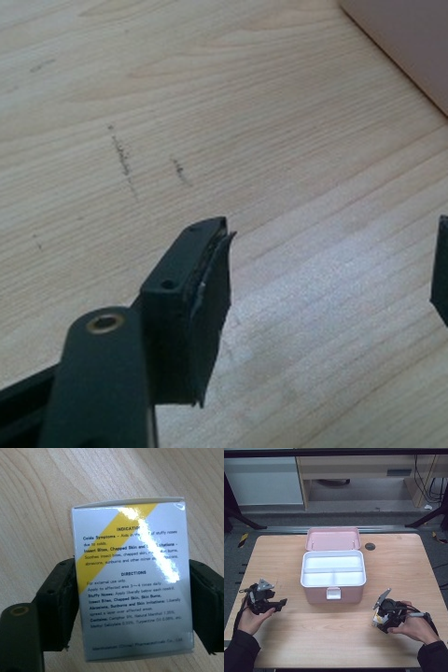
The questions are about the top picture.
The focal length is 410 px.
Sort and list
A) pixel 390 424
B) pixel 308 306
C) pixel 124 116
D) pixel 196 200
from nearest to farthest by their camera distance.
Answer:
pixel 390 424, pixel 308 306, pixel 196 200, pixel 124 116

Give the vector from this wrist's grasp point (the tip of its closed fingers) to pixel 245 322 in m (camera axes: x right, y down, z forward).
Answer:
(-0.020, 0.029, 0.040)

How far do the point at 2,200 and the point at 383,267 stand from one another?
0.163m

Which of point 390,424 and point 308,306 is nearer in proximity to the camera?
point 390,424

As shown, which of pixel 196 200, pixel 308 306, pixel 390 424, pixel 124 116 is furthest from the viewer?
pixel 124 116

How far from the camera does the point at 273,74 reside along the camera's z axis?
196 mm

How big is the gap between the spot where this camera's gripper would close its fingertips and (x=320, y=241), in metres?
0.048

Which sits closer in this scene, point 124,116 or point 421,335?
point 421,335

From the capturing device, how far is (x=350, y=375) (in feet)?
0.445

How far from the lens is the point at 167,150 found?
188 mm

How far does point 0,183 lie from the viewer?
0.195 metres

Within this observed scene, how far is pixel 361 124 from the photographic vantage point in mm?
176

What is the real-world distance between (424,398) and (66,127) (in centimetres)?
19.0

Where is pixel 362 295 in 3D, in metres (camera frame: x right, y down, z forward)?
(0.052, 0.027, 0.146)

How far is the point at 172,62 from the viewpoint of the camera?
209mm

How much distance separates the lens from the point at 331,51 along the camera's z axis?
0.196 metres

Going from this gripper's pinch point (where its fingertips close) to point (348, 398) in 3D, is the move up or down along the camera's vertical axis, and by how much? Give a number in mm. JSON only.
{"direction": "down", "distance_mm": 52}

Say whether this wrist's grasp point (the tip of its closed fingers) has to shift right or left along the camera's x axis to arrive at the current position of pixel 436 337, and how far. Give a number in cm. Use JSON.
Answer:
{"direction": "right", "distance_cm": 4.8}

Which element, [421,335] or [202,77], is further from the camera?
[202,77]

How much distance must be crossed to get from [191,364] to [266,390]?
0.074m

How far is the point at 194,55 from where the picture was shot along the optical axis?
0.209 metres

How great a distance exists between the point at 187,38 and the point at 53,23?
0.248ft

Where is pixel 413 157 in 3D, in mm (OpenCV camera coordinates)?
(82, -29, 165)

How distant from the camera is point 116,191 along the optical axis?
0.602 ft

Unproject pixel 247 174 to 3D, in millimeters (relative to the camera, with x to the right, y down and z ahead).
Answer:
(11, -21, 176)

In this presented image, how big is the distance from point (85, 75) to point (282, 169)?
11.4cm

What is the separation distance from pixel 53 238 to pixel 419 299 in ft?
0.485
